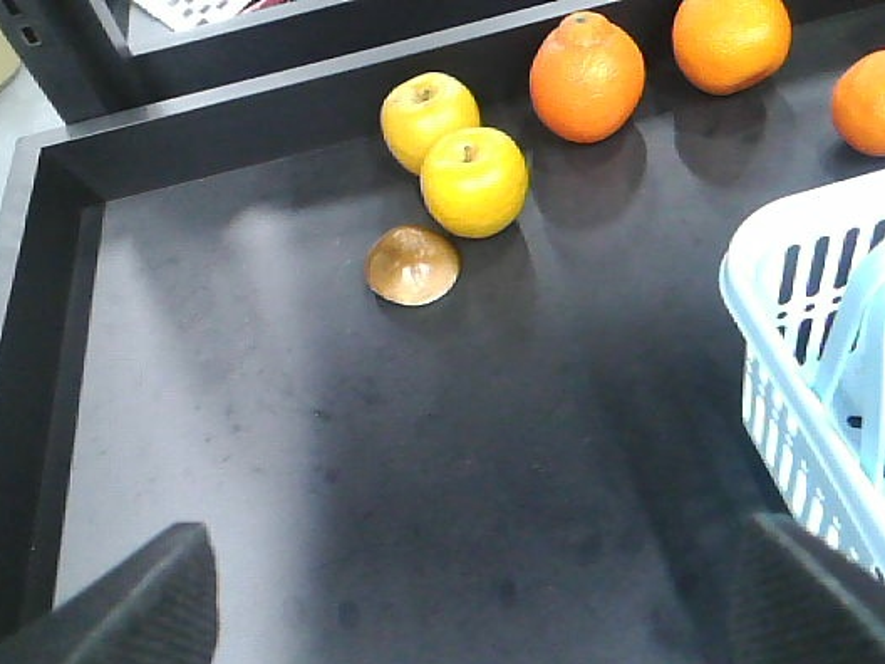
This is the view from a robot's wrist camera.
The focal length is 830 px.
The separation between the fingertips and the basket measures 16.0 in.
